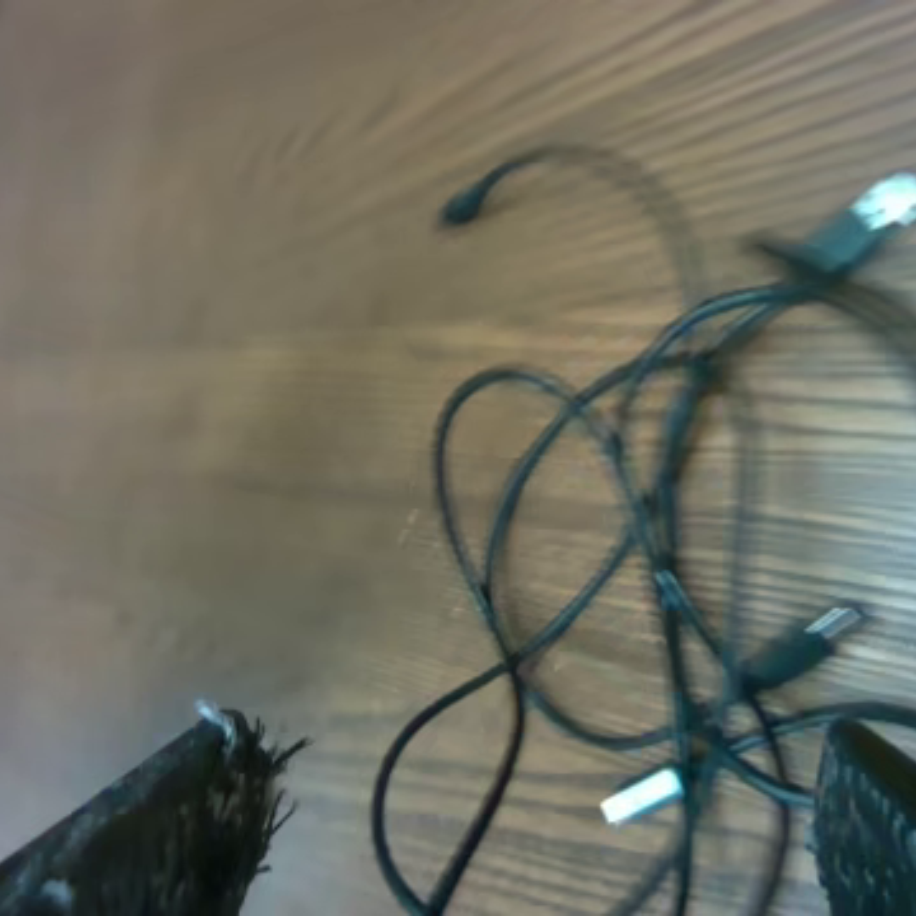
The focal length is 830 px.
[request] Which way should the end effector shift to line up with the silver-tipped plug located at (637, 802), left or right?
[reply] right
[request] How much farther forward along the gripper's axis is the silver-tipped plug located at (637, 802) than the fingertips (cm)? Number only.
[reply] 13.0
